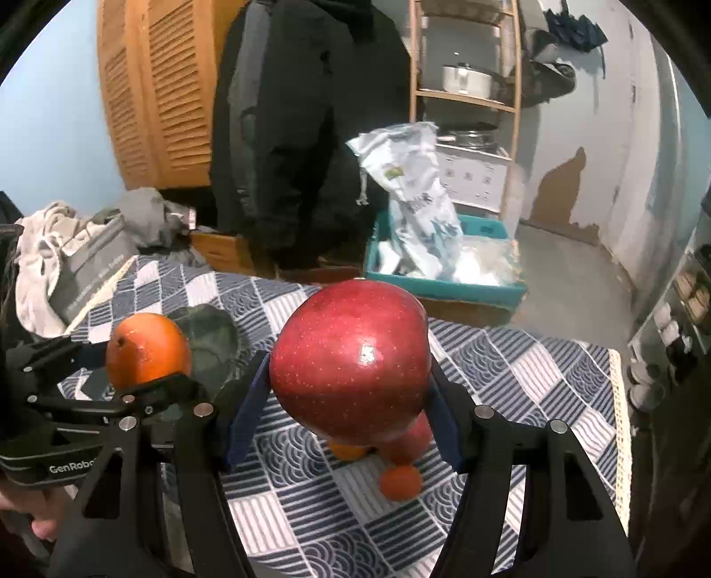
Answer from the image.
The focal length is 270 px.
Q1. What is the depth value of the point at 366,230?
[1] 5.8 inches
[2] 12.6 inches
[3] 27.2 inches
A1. 3

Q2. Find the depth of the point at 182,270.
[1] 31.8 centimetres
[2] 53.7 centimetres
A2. 2

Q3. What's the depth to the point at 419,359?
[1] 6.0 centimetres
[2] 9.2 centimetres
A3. 2

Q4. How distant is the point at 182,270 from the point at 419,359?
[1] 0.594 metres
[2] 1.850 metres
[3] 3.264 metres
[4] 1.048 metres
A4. 1

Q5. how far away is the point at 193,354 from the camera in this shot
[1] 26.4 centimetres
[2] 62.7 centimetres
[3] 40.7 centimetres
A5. 3

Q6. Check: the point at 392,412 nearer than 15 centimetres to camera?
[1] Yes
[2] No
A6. 1

